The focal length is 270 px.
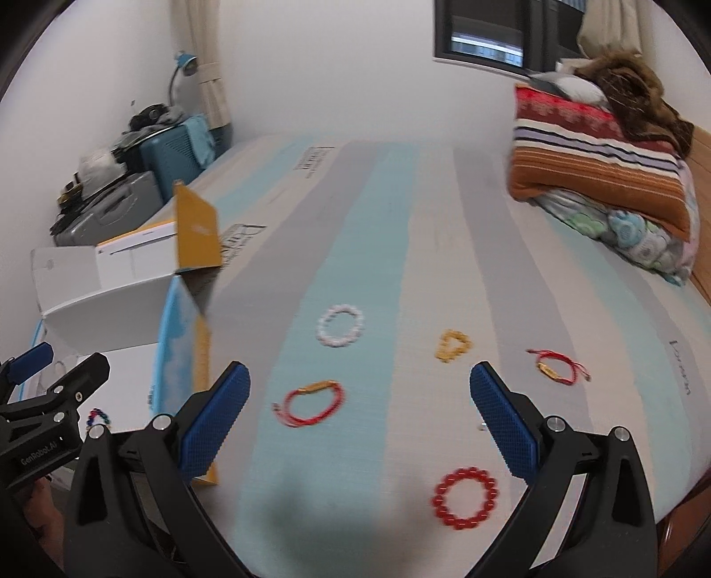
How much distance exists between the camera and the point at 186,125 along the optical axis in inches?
32.65

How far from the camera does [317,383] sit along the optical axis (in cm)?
30.7

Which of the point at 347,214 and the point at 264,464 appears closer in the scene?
the point at 264,464

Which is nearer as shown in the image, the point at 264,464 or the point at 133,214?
the point at 264,464

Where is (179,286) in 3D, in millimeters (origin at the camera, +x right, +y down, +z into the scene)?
(-221, -5, 277)

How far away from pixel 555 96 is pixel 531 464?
1.066 metres

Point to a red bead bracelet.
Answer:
(465, 497)

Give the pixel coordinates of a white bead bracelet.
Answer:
[340, 326]

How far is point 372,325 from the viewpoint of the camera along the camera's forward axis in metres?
0.383

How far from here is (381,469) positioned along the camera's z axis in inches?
9.45

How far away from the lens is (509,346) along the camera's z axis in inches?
13.70

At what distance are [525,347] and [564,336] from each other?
3.58 inches

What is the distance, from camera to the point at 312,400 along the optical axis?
297 mm

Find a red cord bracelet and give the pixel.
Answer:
(311, 403)

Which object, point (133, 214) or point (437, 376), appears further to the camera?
point (133, 214)

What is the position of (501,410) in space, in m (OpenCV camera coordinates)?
(0.049, 0.042, 0.081)

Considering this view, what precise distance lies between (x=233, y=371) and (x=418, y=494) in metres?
0.238

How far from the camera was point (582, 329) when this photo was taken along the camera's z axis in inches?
14.23

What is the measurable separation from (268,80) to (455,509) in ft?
4.788

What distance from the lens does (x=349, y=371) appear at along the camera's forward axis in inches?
12.92
